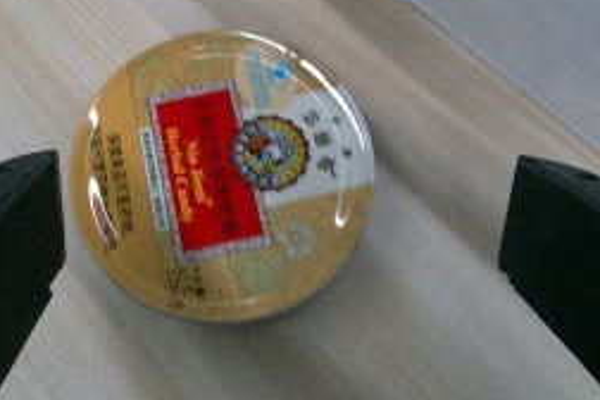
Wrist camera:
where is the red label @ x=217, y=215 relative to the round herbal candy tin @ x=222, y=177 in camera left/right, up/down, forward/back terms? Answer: 0.001 m left; 0.008 m down; 0.003 m back.
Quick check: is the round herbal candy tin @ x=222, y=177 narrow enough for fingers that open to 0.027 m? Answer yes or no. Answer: No.
